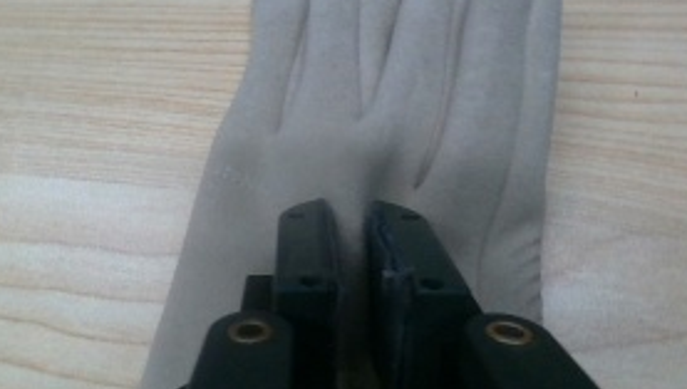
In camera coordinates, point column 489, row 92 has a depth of 10 centimeters.
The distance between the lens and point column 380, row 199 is 10 centimeters.
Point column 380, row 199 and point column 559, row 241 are 5 centimeters apart.
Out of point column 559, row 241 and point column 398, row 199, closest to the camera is point column 398, row 199.
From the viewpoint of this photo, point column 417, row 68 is 11 centimeters away.
